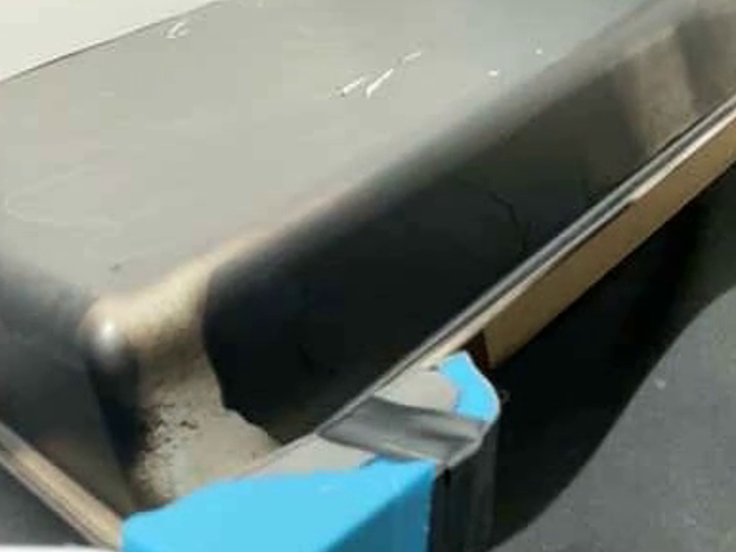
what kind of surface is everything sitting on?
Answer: a dark grey surface
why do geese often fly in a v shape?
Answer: it helps them save energy, since each bird gets some lift from the one ahead.
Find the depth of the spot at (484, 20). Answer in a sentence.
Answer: It's 28.6 cm away.
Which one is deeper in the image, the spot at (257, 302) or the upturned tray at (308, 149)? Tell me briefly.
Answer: Farther: the upturned tray at (308, 149)
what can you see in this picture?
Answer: a shiny metal pan-like object with a rim, and a blue gripper tip with dark grey tape on it.
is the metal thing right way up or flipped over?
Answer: it looks flipped over
